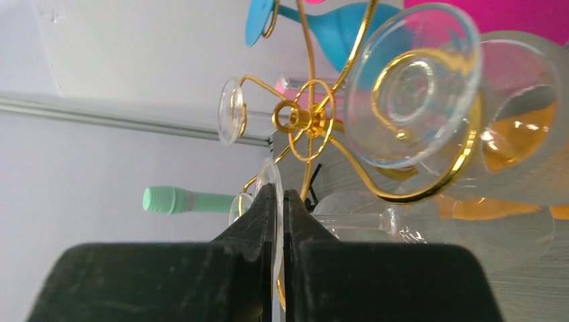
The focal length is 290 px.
The rack at [302, 119] — depth, in mm?
Answer: 196
Length of the straight line joining point [96, 196] and the rack at [302, 119], in mm?
Answer: 769
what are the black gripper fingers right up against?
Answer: a clear glass
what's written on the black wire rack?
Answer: the rack is gold, not black, and no writing shows on it
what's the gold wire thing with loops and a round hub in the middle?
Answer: a wine glass rack
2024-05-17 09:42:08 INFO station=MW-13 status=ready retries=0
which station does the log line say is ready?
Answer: the log line says station MW-13 is ready.
